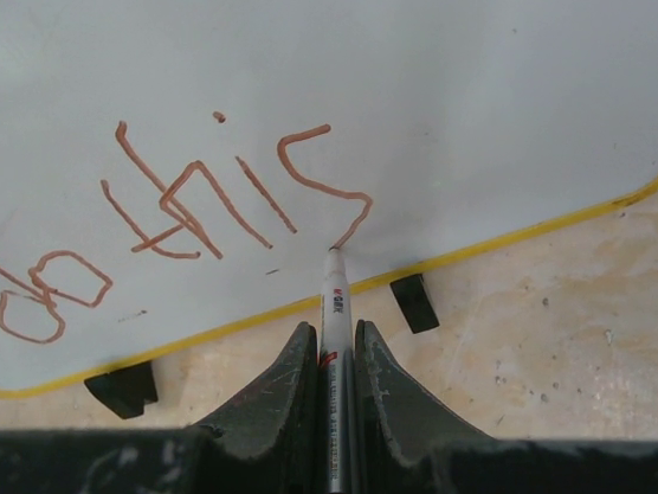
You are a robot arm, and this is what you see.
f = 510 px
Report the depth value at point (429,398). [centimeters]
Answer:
Its depth is about 9.2 centimeters.
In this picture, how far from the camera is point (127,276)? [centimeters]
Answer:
Approximately 22.0 centimeters.
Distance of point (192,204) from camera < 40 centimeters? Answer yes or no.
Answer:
yes
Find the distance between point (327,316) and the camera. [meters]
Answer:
That's 0.151 meters.
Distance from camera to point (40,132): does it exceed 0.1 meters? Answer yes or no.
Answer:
yes
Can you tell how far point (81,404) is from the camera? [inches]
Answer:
11.3 inches.
